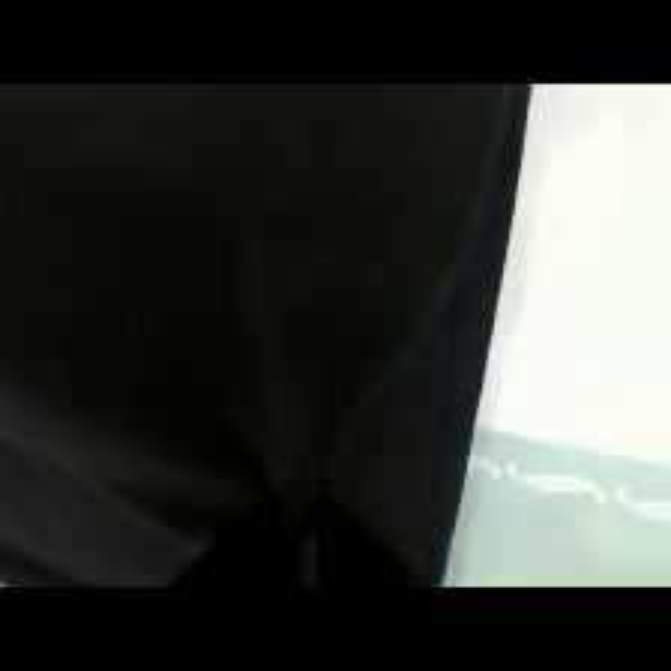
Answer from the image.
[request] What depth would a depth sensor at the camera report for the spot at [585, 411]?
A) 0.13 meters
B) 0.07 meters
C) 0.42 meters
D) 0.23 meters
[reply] D) 0.23 meters
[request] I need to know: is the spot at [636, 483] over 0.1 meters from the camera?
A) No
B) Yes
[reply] B) Yes
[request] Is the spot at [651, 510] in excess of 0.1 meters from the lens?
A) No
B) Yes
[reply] B) Yes
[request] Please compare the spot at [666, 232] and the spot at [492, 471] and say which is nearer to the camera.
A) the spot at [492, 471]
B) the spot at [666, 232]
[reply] B) the spot at [666, 232]
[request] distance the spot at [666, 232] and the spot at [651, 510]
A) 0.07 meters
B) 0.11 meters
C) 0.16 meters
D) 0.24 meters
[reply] B) 0.11 meters
